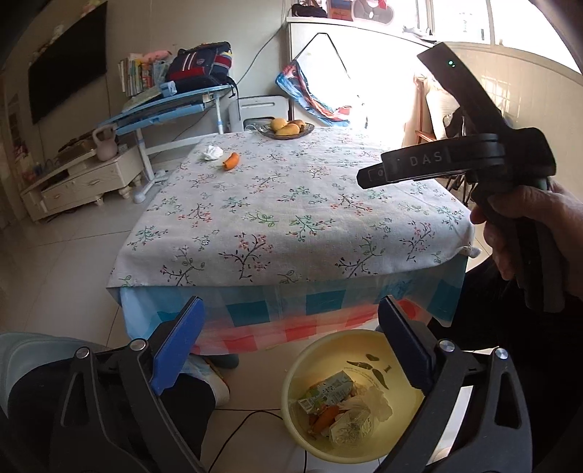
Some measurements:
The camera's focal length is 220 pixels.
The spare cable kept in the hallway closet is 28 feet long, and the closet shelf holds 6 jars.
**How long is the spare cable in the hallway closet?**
The spare cable is 28 feet long.

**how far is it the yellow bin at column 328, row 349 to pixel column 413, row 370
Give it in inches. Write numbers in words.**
Twelve inches

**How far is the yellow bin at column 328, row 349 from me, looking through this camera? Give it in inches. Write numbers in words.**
Thirteen inches

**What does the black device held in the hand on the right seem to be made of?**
It seems to be made of hard black plastic.

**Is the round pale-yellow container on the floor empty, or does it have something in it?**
It has some crumpled wrappers and other scraps in it.

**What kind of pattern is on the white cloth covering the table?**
It has a pattern of small leafy sprigs scattered across it.

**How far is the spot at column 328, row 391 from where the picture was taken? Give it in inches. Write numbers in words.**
Fifteen inches

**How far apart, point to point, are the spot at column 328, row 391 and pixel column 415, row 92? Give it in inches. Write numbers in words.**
Sixty-six inches

